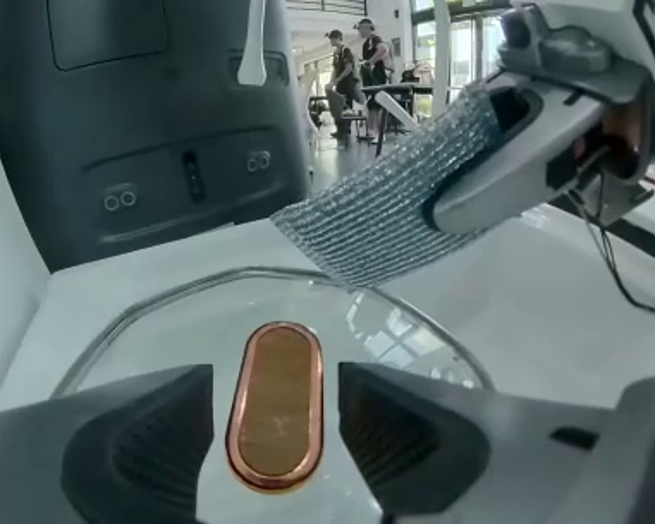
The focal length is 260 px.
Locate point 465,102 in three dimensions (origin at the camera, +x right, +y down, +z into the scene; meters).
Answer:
(0.070, -0.074, 0.107)

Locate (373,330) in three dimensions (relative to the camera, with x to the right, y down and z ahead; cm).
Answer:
(4.1, 6.0, 22.8)

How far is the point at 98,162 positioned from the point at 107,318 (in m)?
0.237

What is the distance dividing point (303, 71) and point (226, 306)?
4.319 metres

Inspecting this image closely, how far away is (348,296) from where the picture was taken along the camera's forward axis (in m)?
0.254

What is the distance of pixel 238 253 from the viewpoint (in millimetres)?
270

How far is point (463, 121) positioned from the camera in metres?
0.111

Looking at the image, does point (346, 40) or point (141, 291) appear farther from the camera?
point (346, 40)

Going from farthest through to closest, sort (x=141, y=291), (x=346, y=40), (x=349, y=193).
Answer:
1. (x=346, y=40)
2. (x=141, y=291)
3. (x=349, y=193)

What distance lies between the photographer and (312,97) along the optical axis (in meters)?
3.330

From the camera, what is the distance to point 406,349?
0.710 feet

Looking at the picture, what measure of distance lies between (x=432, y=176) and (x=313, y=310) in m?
0.156

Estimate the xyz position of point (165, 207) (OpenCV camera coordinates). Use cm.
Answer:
(-25.5, -8.5, 34.9)

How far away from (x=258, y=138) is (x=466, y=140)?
1.261 ft

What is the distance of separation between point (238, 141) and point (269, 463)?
0.431 meters

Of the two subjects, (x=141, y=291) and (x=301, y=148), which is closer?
(x=141, y=291)

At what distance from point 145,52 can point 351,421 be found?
1.455ft

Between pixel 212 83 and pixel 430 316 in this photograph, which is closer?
pixel 430 316

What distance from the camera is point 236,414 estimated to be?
9.0 centimetres

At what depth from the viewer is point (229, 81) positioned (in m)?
0.323

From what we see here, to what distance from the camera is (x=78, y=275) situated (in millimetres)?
213

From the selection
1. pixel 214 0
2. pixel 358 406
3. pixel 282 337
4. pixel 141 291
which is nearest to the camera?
pixel 358 406

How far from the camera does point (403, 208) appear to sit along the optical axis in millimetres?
138
